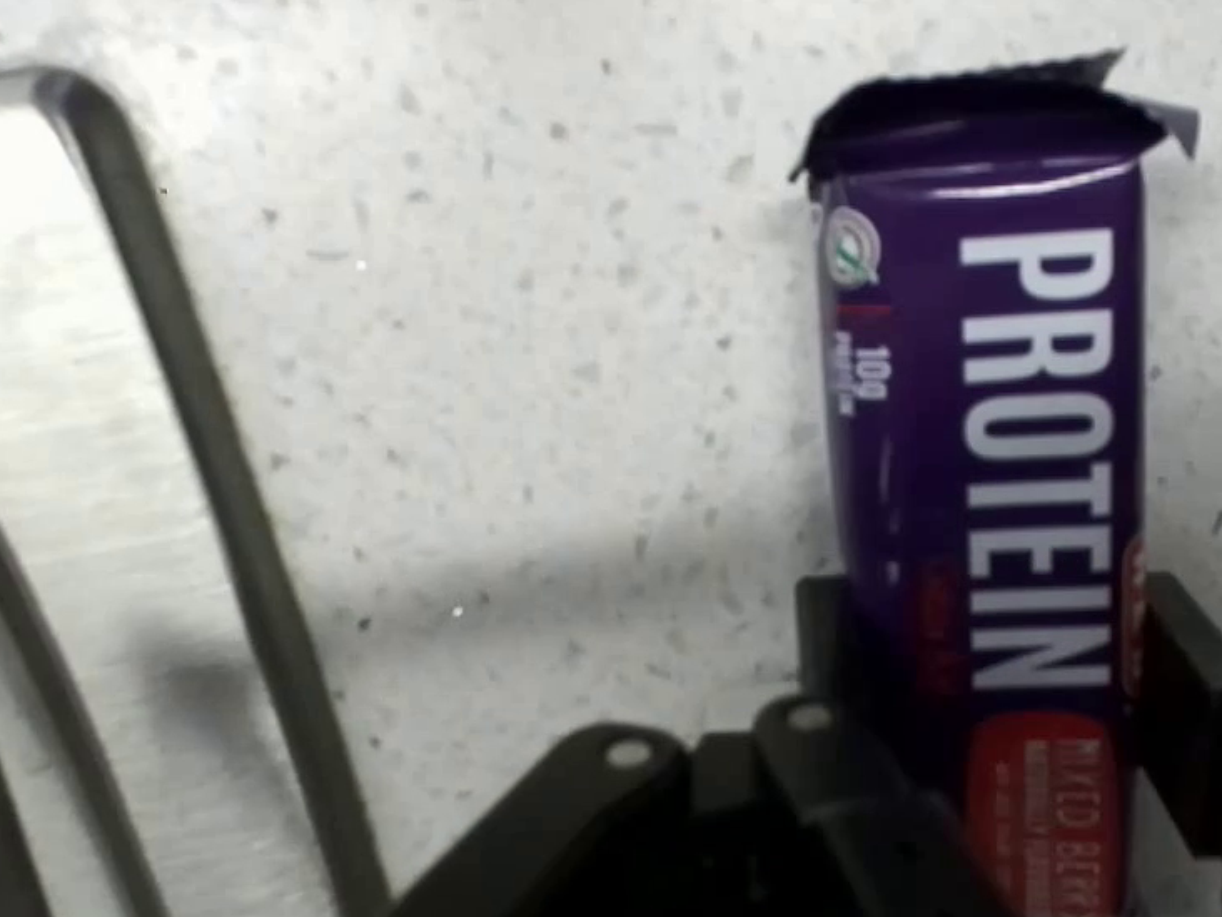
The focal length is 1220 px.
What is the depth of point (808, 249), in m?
0.167
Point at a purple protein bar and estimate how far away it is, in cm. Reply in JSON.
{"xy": [975, 169], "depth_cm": 12.9}
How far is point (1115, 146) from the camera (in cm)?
12.8
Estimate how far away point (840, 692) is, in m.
0.140
